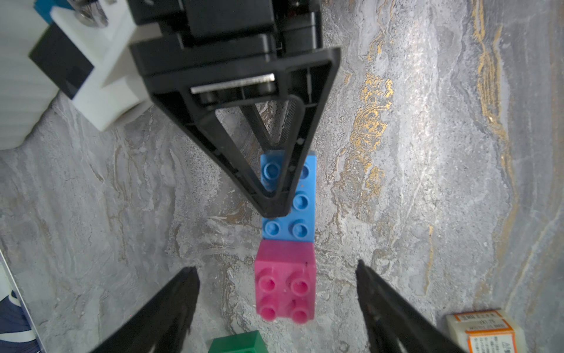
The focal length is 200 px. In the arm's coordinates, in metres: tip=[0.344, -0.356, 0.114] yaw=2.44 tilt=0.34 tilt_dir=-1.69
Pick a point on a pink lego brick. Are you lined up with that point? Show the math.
Pink lego brick: at (285, 262)
Where the gripper would land: (278, 275)
Error right in the image ≈ 0.003 m
Error up in the image ≈ 0.005 m
Image right, in the arm's axes = (cos(yaw), sin(yaw)) = (cos(2.44), sin(2.44)) = (-0.764, 0.645)
Image up, in the arm's axes = (-sin(yaw), cos(yaw)) = (-0.645, -0.764)
Move = error right * image right + error up * image up = 0.003 * (-0.764, 0.645) + 0.005 * (-0.645, -0.764) = (-0.006, -0.002) m
Goal = tip + move = (0.344, -0.356) + (-0.006, -0.002) = (0.338, -0.358) m
Length of the move = sqrt((-0.006)^2 + (-0.002)^2) = 0.006 m
Lined up (within 0.02 m)? 0.006 < 0.02, so yes
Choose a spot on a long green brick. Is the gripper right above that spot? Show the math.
Long green brick: at (245, 340)
Where the gripper would land: (278, 275)
Error right in the image ≈ -0.057 m
Error up in the image ≈ -0.157 m
Image right, in the arm's axes = (cos(yaw), sin(yaw)) = (cos(2.44), sin(2.44)) = (-0.764, 0.645)
Image up, in the arm's axes = (-sin(yaw), cos(yaw)) = (-0.645, -0.764)
Move = error right * image right + error up * image up = -0.057 * (-0.764, 0.645) + (-0.157) * (-0.645, -0.764) = (0.145, 0.083) m
Goal = tip + move = (0.344, -0.356) + (0.145, 0.083) = (0.489, -0.273) m
Length of the move = sqrt(0.145^2 + 0.083^2) = 0.167 m
Lined up (within 0.02 m)? 0.167 >= 0.02, so no
